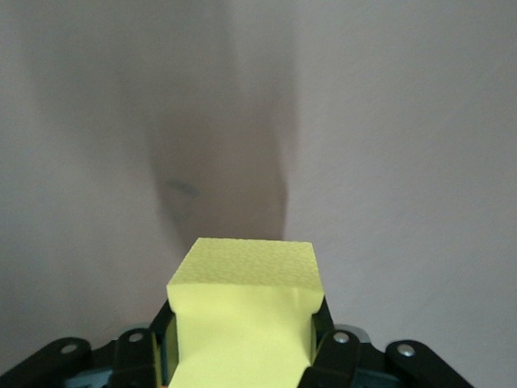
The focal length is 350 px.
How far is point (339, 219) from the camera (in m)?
0.223
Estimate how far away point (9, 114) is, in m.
0.199
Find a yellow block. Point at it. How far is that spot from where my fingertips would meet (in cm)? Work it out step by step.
Where the fingertips would meet: pixel (247, 322), depth ≈ 16.4 cm
Yellow block: pixel (245, 297), depth ≈ 13.1 cm
Ahead = object depth − fingertip depth = 13.1 − 16.4 = -3.3 cm
Right of the fingertips ≈ 0.1 cm
Down from the fingertips ≈ -2.2 cm
Straight-line distance = √(ahead² + right² + down²) = √((-3.3)² + 0.1² + (-2.2)²) = 4.0 cm
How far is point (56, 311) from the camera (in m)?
0.239
